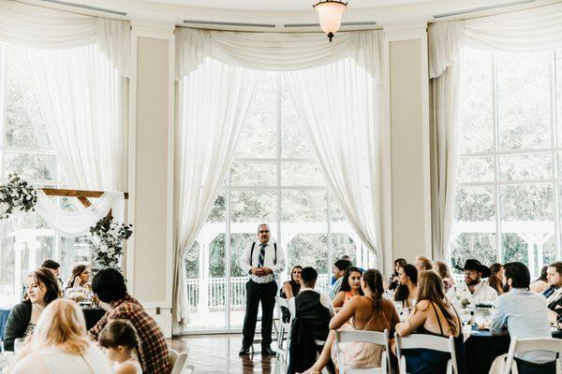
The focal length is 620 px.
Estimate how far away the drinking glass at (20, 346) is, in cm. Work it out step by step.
Edges: (17, 338), (16, 355)
Actual size ≈ 9.9 cm
Size in pixels = √((17 - 16)² + (355 - 338)²) = 17 px
Distance from the camera = focal length · actual size / size in pixels = 620 · 9.9 / 17 = 361.1 cm
